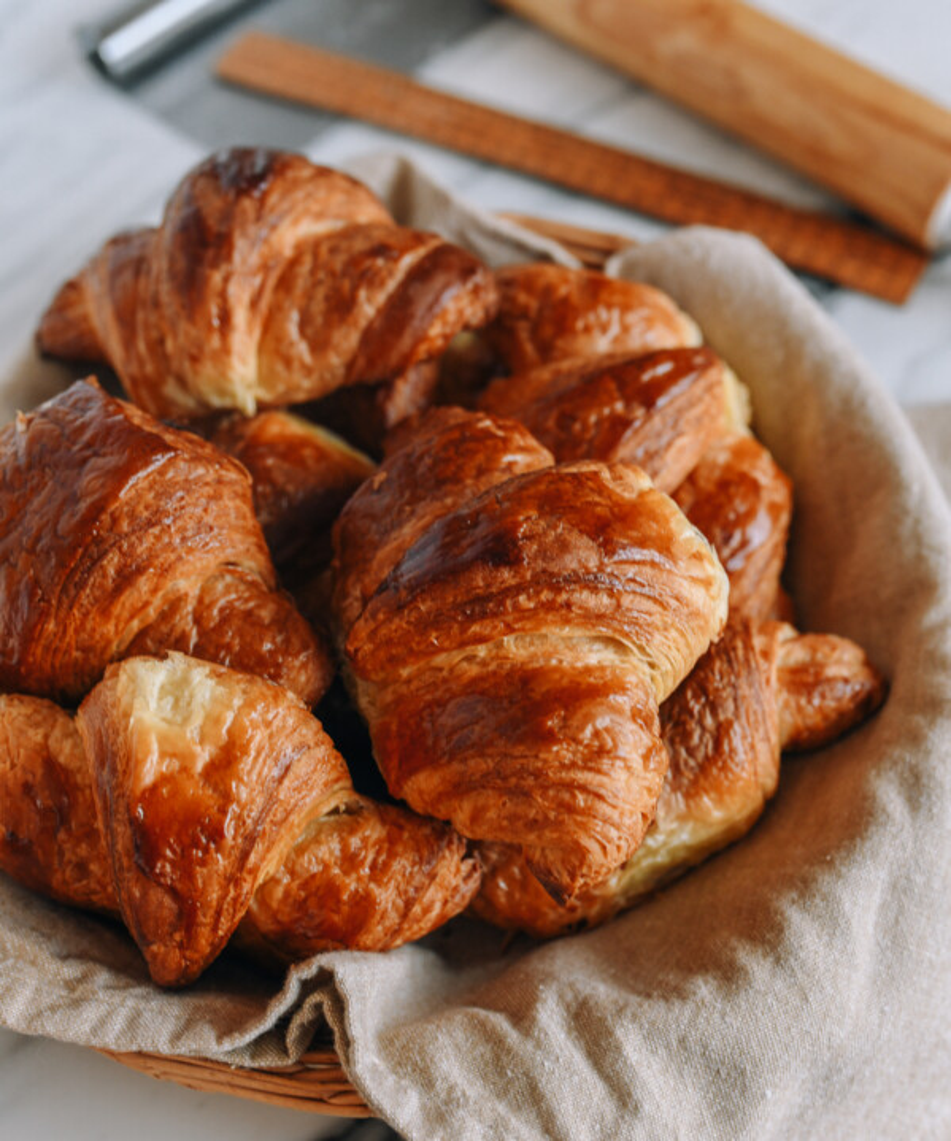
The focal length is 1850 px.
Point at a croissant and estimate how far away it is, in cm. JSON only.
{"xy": [526, 648], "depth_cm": 48.4}
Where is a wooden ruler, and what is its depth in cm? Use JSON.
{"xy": [575, 161], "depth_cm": 78.5}
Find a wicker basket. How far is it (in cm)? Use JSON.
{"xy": [262, 1084], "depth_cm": 49.5}
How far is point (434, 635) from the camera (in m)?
0.485
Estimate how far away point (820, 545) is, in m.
0.599
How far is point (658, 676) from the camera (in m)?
0.496
